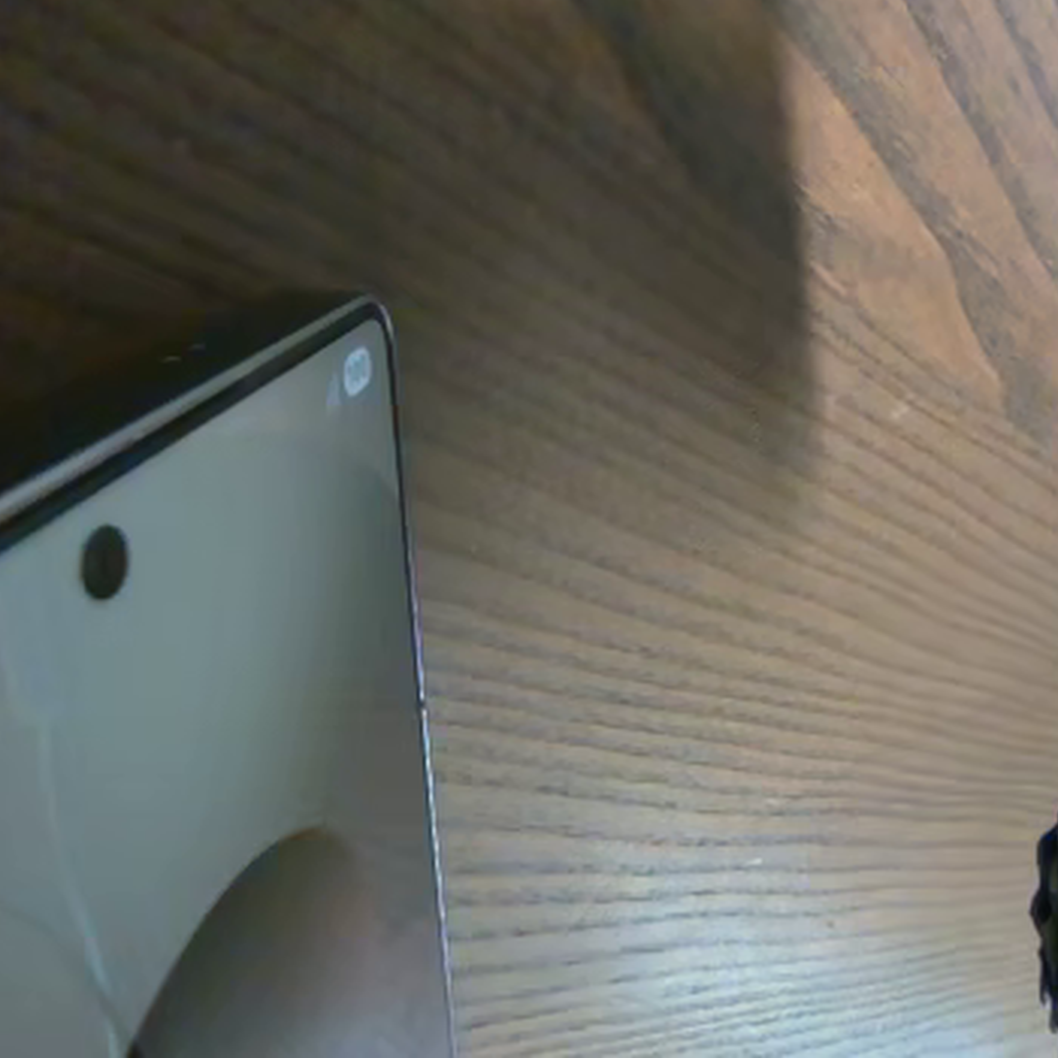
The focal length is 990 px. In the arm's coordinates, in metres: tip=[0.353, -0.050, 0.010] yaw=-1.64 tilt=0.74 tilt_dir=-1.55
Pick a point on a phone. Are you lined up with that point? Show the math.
Phone: pixel (71, 841)
Spot straight below the gripper: (510, 740)
Error right in the picture ≈ -0.045 m
Error up in the picture ≈ 0.022 m, ignoring height (the point only appears below the landing spot because of the viewpoint)
Picture right, in the arm's axes = (cos(yaw), sin(yaw)) = (cos(-1.64), sin(-1.64)) = (-0.069, -0.998)
Picture up, in the arm's axes = (-sin(yaw), cos(yaw)) = (0.998, -0.069)
Move = error right * picture right + error up * picture up = -0.045 * (-0.069, -0.998) + 0.022 * (0.998, -0.069) = (0.025, 0.043) m
Target = tip + move = (0.353, -0.050) + (0.025, 0.043) = (0.378, -0.007) m
Distance to move = sqrt(0.025^2 + 0.043^2) = 0.050 m
Lined up (within 0.02 m)? 0.050 >= 0.02, so no
